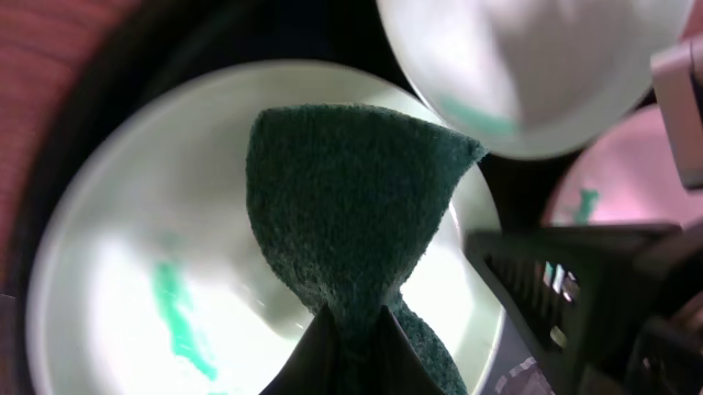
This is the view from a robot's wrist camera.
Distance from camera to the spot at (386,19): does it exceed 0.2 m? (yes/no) no
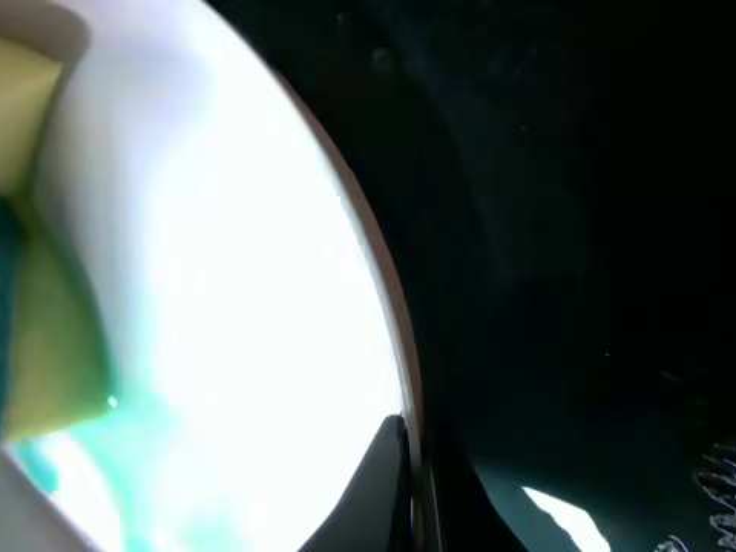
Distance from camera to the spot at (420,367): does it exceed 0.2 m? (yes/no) no
